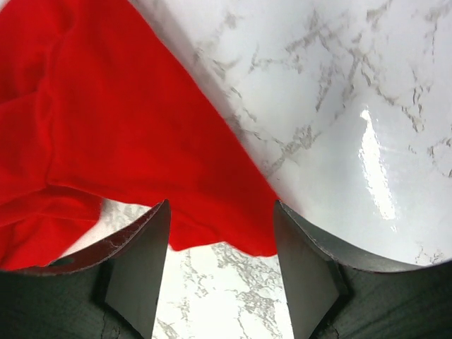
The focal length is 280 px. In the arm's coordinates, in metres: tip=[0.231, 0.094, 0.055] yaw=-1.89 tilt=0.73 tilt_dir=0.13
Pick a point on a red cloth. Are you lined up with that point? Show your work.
Red cloth: pixel (106, 118)
Going straight down, the gripper lands at: (243, 189)
Error right in the image ≈ -0.100 m
Error up in the image ≈ 0.047 m
Image right, in the arm's axes = (cos(yaw), sin(yaw)) = (cos(-1.89), sin(-1.89)) = (-0.314, -0.949)
Image up, in the arm's axes = (-sin(yaw), cos(yaw)) = (0.949, -0.314)
Move = error right * image right + error up * image up = -0.100 * (-0.314, -0.949) + 0.047 * (0.949, -0.314) = (0.076, 0.080) m
Goal = tip + move = (0.231, 0.094) + (0.076, 0.080) = (0.307, 0.174) m
Distance to move = sqrt(0.076^2 + 0.080^2) = 0.110 m
Lined up (within 0.02 m)? 0.110 >= 0.02, so no
